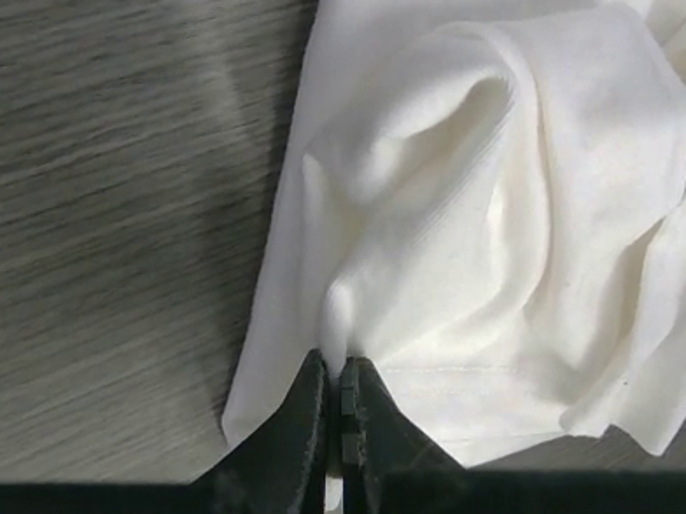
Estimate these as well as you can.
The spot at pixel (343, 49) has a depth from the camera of 139 mm.
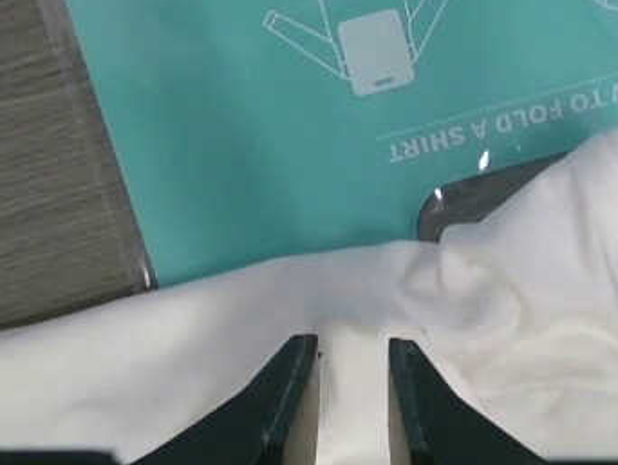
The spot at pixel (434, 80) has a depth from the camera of 216 mm.
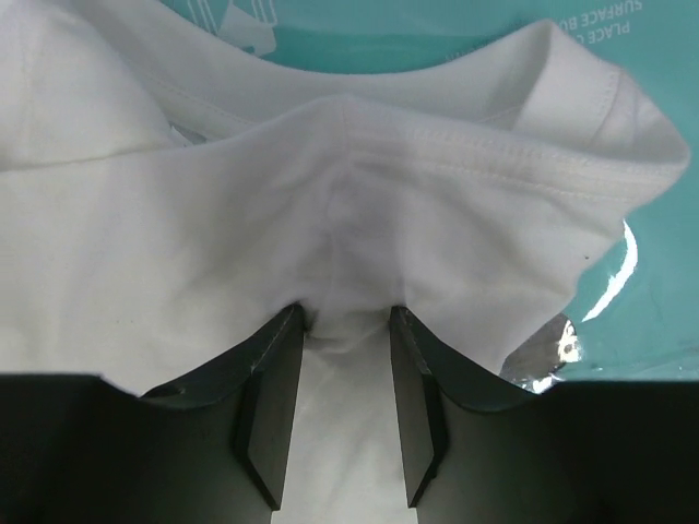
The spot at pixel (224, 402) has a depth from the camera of 62 mm.
